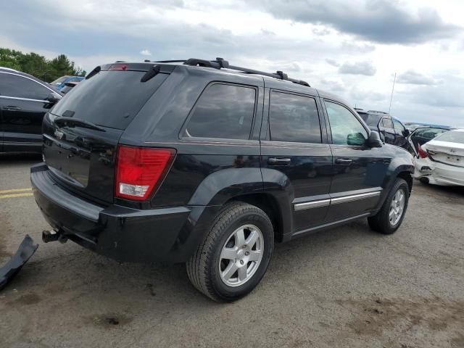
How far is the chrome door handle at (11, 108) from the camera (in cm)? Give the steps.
Opposite edges: (2, 108), (20, 108)
Actual size ≈ 31.3 cm
Size in pixels = 20 - 2 = 18 px
Focal length ≈ 390 px
Distance = focal length · actual size / size in pixels = 390 · 31.3 / 18 = 678.2 cm
